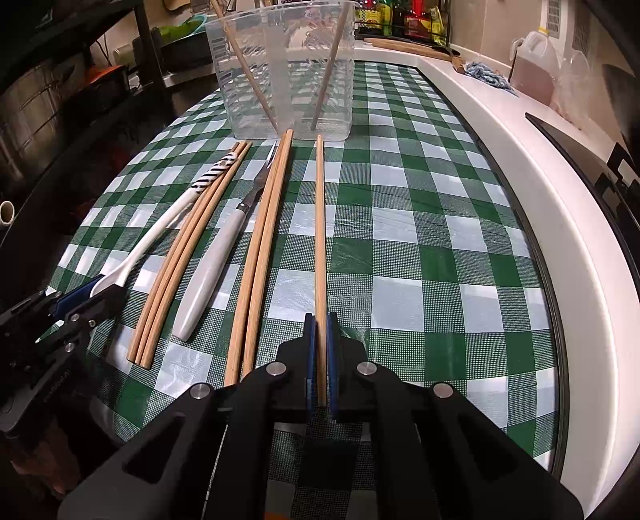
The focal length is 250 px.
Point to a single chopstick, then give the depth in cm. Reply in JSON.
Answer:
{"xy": [320, 224], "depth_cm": 16.5}

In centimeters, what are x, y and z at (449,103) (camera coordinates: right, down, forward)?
(22.6, -27.7, 31.9)

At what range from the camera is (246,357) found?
11.6 centimetres

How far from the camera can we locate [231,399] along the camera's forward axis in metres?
0.07

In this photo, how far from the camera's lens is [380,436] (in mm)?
50

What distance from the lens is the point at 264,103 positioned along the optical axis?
0.21 metres

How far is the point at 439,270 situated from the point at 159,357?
0.18m

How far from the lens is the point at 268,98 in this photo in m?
0.21

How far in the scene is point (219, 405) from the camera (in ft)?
0.21

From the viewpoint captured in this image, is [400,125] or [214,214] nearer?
[214,214]

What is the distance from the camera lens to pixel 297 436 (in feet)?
0.32

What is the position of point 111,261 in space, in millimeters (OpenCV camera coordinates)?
(-188, -1, 162)

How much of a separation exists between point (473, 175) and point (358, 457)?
25.0cm

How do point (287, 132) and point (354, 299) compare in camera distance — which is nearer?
point (354, 299)

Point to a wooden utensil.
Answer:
(412, 46)

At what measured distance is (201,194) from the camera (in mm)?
194

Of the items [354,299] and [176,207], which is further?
[176,207]

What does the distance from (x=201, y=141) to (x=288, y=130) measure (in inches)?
5.24

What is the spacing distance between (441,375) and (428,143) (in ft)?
0.78

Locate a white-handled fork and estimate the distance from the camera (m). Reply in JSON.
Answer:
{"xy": [212, 272], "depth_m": 0.140}
